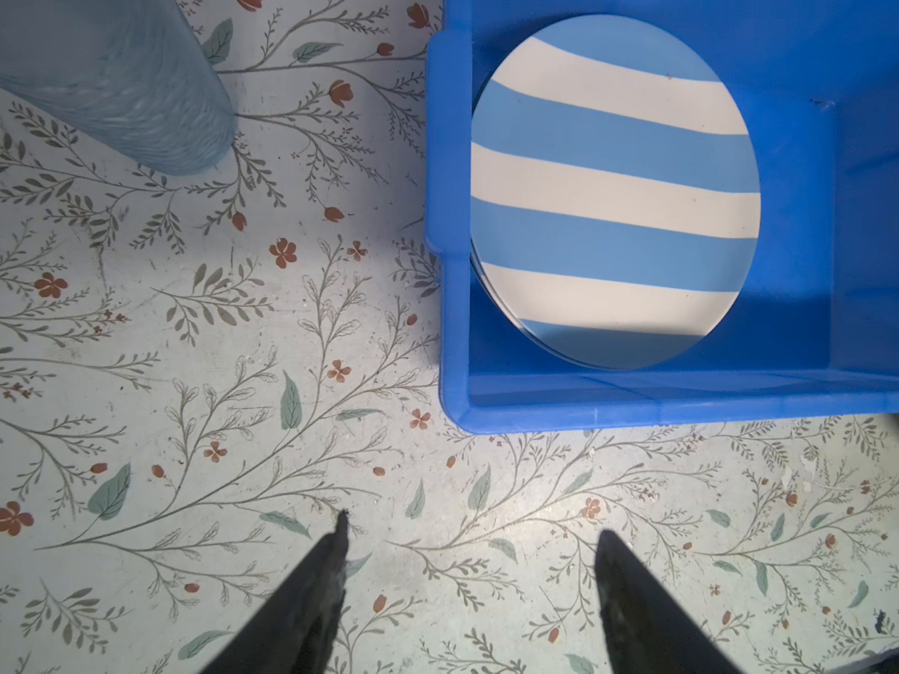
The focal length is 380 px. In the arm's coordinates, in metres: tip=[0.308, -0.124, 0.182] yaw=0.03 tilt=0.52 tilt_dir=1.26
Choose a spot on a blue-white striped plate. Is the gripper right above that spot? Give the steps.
Blue-white striped plate: pixel (616, 192)
Going straight down, the gripper lands at: (415, 421)
Gap right in the picture ≈ 0.122 m
Gap up in the picture ≈ 0.139 m
Picture right, in the arm's axes = (cos(yaw), sin(yaw)) = (cos(0.03), sin(0.03)) = (1.000, 0.030)
Picture up, in the arm's axes = (-sin(yaw), cos(yaw)) = (-0.030, 1.000)
Move = gap right × picture right + gap up × picture up = 0.122 × (1.000, 0.030) + 0.139 × (-0.030, 1.000) = (0.118, 0.143) m
Goal = tip + move = (0.308, -0.124) + (0.118, 0.143) = (0.426, 0.019) m
Distance to move = √(0.118² + 0.143²) = 0.185 m
Lined up (within 0.02 m)? 0.185 ≥ 0.02, so no
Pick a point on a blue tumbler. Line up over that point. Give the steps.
Blue tumbler: pixel (101, 87)
Going straight down, the gripper lands at: (415, 421)
Gap right in the picture ≈ -0.126 m
Gap up in the picture ≈ 0.141 m
Picture right, in the arm's axes = (cos(yaw), sin(yaw)) = (cos(0.03), sin(0.03)) = (1.000, 0.030)
Picture up, in the arm's axes = (-sin(yaw), cos(yaw)) = (-0.030, 1.000)
Move = gap right × picture right + gap up × picture up = -0.126 × (1.000, 0.030) + 0.141 × (-0.030, 1.000) = (-0.130, 0.137) m
Goal = tip + move = (0.308, -0.124) + (-0.130, 0.137) = (0.178, 0.013) m
Distance to move = √((-0.130)² + 0.137²) = 0.189 m
Already lined up (within 0.02 m)? 0.189 ≥ 0.02, so no
